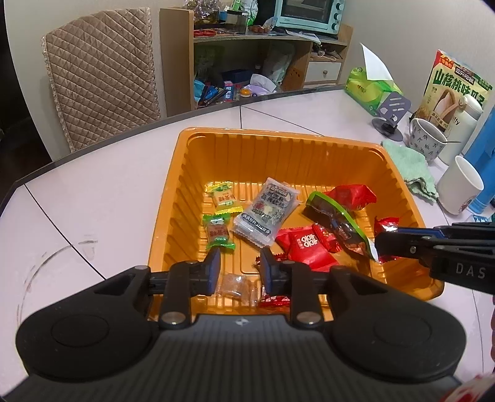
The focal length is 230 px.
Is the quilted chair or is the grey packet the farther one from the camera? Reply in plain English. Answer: Looks like the quilted chair.
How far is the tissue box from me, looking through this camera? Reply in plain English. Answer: Roughly 46.5cm from the viewpoint.
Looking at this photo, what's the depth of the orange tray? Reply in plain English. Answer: Maybe 26.6cm.
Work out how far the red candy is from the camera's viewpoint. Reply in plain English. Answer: Roughly 15.9cm from the viewpoint.
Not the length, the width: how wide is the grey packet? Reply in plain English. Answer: It's about 4.1cm across.
